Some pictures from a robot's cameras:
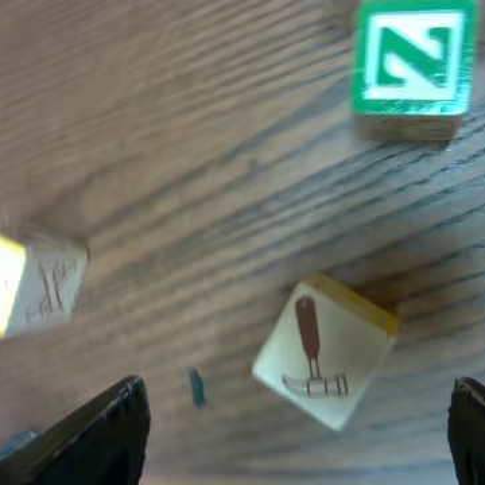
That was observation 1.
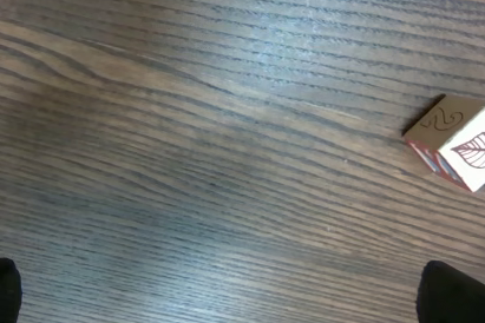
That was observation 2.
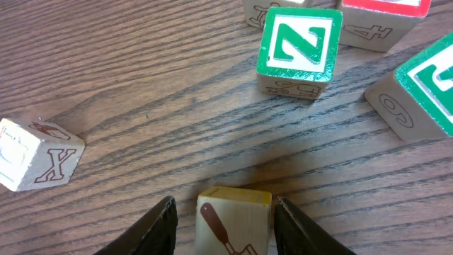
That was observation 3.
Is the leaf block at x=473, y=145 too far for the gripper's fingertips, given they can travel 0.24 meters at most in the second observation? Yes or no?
No
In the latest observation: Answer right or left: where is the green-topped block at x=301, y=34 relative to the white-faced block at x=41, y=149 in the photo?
Right
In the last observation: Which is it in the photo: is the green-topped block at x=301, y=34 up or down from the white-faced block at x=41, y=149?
Up
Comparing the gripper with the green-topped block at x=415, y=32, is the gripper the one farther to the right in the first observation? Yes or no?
No
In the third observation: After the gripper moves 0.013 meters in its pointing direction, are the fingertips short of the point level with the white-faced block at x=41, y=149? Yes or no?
Yes
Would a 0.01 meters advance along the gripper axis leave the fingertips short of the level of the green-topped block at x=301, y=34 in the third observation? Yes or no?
Yes
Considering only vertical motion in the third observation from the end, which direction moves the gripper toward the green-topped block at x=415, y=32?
Up
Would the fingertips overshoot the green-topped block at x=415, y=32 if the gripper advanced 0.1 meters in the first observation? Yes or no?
Yes
